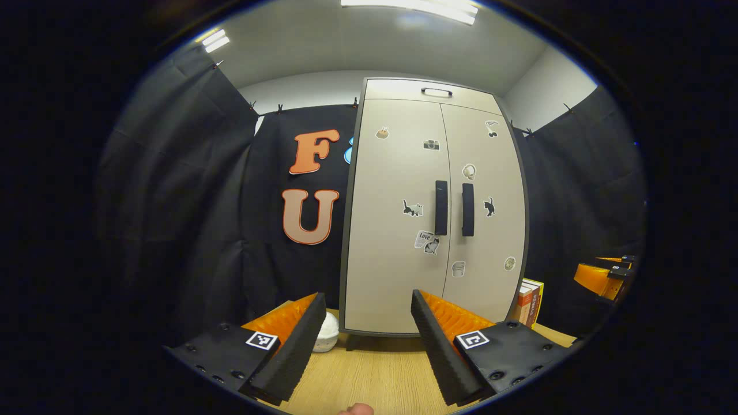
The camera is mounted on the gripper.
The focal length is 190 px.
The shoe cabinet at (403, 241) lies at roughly 43.3 cm from the camera.
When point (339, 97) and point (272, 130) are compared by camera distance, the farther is point (339, 97).
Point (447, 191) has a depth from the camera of 43.6 cm.
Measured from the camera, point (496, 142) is 43.9 cm away.
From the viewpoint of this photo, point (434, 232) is 42.6 cm away.
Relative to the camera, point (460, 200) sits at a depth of 42.5 cm.
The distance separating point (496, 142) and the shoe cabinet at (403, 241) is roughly 45.1 cm.
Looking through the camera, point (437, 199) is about 42.5 cm away.
